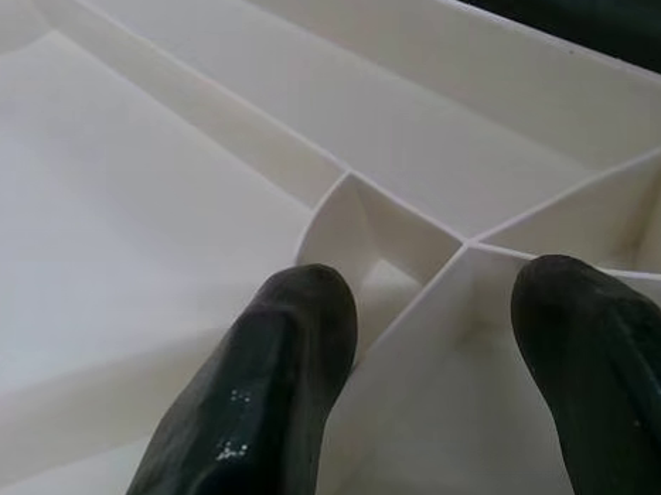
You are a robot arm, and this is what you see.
Prompt: For this image, determine the depth of the surface at (54, 84). Report lengths in centimetres. Round it.
Response: The depth is 21 cm.

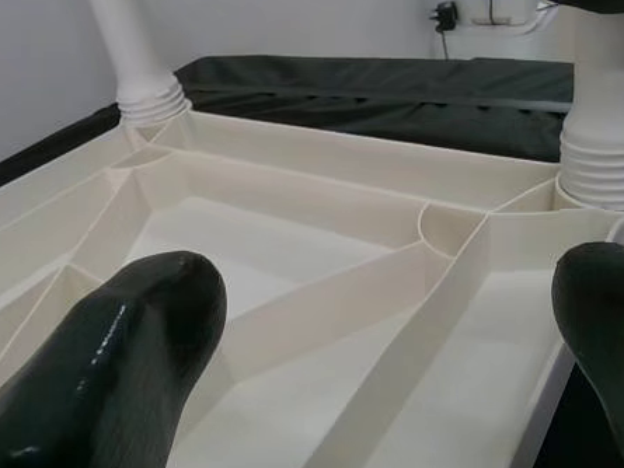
Prompt: For this image, determine the depth of the surface at (345, 222). Report lengths in centimetres. Round it.
Response: The depth is 31 cm.

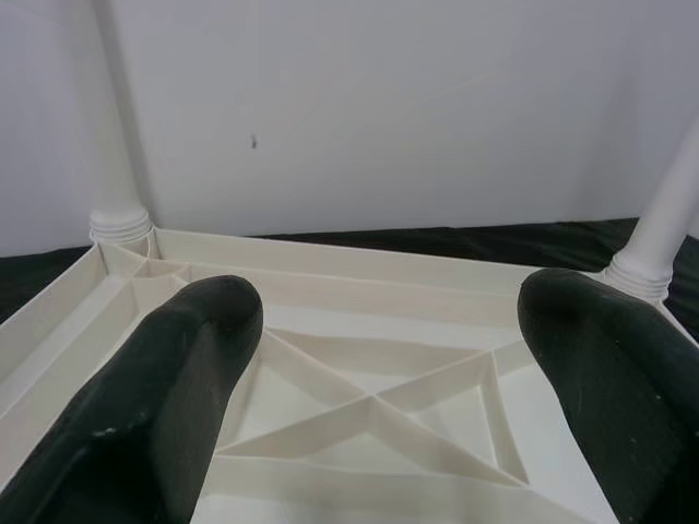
Prompt: For this image, determine the depth of the surface at (446, 27). Report lengths in centimetres. Round it.
Response: The depth is 45 cm.

